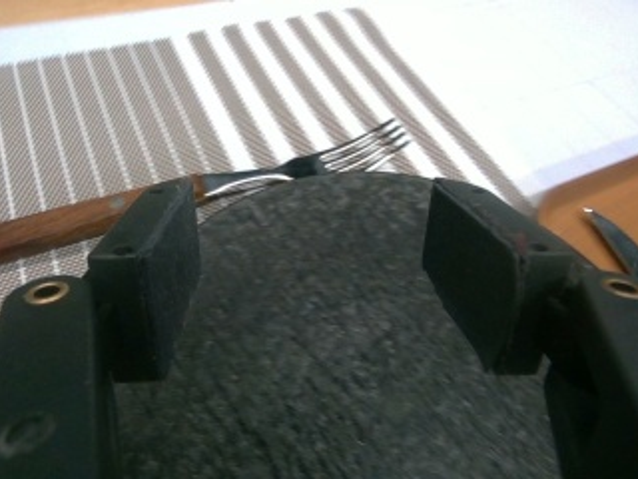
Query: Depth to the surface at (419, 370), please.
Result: roughly 0.19 m
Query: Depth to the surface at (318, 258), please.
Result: roughly 0.21 m
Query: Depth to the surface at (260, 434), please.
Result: roughly 0.16 m
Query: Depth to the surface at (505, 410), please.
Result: roughly 0.18 m
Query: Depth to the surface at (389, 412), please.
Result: roughly 0.17 m
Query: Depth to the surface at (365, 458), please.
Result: roughly 0.16 m
